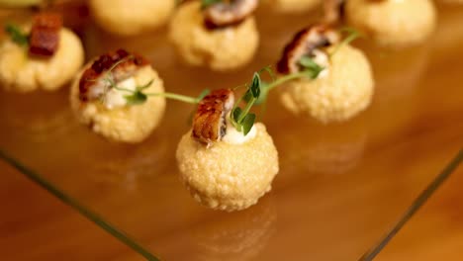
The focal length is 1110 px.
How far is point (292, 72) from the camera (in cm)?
40.8
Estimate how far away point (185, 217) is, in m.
0.394
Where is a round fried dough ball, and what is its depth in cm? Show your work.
Location: (229, 170)
Edges: (180, 174), (278, 167)
Apparent span = √((278 − 180)² + (174 − 167)²) = 98 px
Actual span ≈ 3.4 cm
Depth = focal length × actual span / apparent span = 1110 × 3.4 / 98 = 38.5 cm
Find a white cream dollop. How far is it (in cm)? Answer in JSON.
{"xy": [237, 134], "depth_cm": 37.7}
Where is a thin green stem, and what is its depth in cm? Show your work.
Location: (176, 97)
Edges: (145, 93), (199, 101)
Apparent span = √((199 − 145)² + (101 − 93)²) = 55 px
Actual span ≈ 1.9 cm
Depth = focal length × actual span / apparent span = 1110 × 1.9 / 55 = 38.3 cm
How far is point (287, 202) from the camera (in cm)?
39.5
